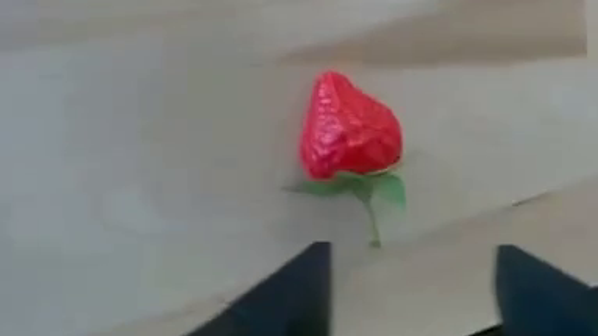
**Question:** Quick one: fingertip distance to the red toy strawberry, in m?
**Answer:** 0.055

